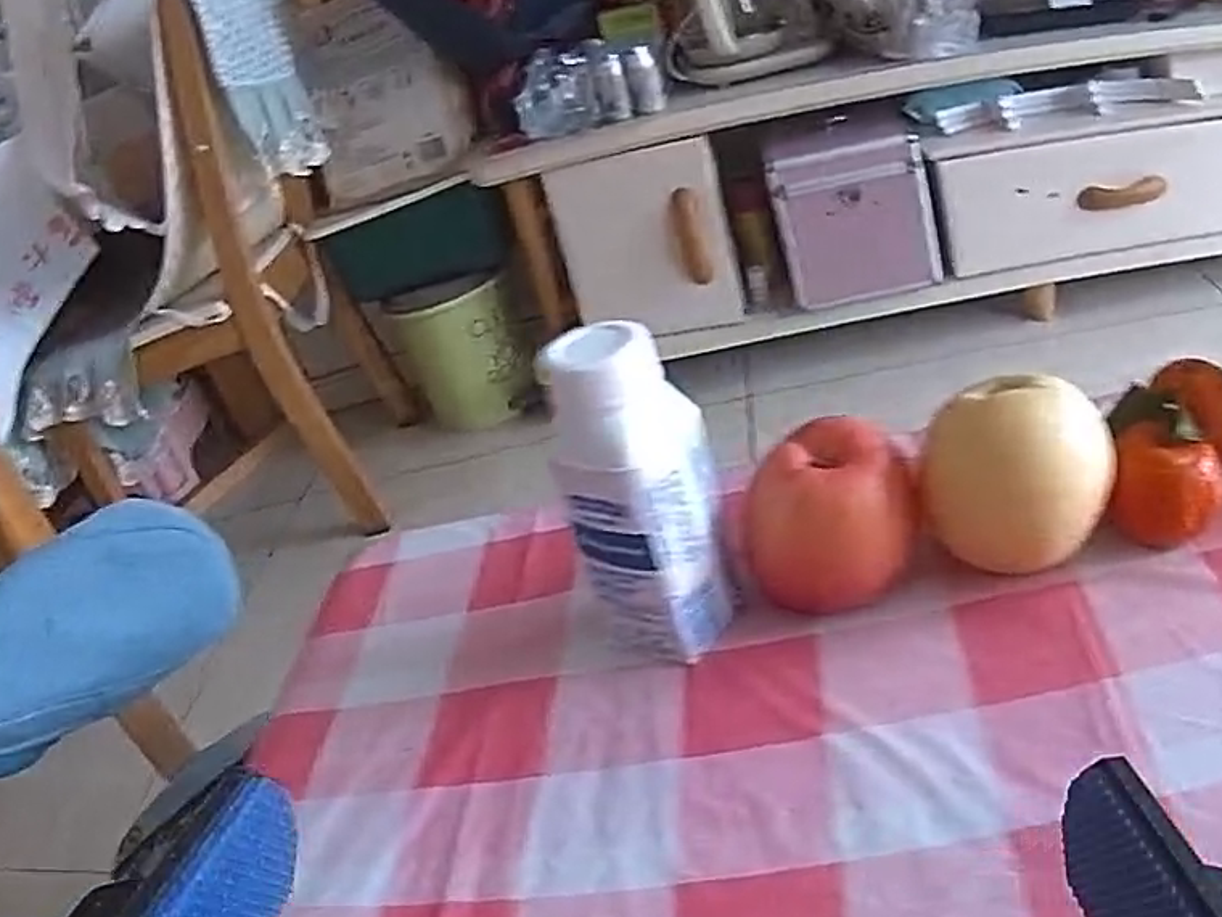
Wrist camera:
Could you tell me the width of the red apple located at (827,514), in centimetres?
7.1 centimetres, roughly.
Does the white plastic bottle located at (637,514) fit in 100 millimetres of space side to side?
yep
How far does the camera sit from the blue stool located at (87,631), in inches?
About 24.5 inches.
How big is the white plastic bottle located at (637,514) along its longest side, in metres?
0.143 metres end to end.
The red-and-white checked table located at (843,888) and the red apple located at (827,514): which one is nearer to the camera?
The red-and-white checked table, it seems.
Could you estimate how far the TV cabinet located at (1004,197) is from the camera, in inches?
52.2 inches or so.
